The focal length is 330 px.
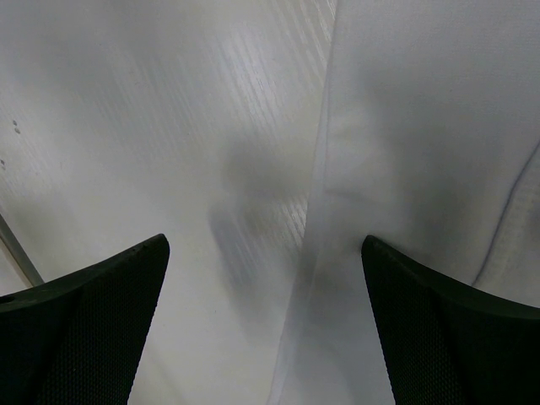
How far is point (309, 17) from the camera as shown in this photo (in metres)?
0.123

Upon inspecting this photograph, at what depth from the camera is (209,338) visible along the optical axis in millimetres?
225

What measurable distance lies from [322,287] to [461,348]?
10.4 cm

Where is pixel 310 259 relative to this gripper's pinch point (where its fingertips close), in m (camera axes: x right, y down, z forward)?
(0.022, 0.011, 0.017)

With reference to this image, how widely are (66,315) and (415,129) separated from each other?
0.408ft

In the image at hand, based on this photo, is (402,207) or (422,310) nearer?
(422,310)

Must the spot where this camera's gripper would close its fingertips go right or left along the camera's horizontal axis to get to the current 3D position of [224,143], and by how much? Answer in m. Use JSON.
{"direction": "left", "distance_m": 0.020}

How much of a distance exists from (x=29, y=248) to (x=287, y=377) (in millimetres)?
233

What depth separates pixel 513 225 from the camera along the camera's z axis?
4.88 inches

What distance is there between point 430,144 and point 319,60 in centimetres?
5.3

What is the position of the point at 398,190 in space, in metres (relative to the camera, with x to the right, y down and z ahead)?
(0.050, -0.004, 0.135)

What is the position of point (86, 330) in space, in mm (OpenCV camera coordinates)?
(-50, 34, 86)

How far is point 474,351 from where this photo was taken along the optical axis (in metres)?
0.063

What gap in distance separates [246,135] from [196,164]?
35mm

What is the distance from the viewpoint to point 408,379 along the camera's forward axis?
3.76 inches

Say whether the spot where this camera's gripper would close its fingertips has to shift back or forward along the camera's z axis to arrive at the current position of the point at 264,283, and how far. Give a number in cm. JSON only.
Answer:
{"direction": "forward", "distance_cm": 3.6}

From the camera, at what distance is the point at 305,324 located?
18.5 cm

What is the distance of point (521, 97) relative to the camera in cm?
10.8

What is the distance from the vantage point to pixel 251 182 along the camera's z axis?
6.36 inches

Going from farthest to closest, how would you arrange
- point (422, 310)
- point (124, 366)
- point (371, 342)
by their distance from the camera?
1. point (371, 342)
2. point (124, 366)
3. point (422, 310)

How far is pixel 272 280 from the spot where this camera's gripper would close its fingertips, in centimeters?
4.1

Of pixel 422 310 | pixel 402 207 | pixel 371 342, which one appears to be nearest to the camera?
pixel 422 310

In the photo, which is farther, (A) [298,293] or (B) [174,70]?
(A) [298,293]

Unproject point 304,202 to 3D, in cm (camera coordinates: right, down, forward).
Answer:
(1.2, 0.1, 15.5)

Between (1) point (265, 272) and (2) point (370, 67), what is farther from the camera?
(1) point (265, 272)

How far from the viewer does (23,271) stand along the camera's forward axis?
11.16 inches

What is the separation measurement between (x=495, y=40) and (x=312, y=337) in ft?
0.526
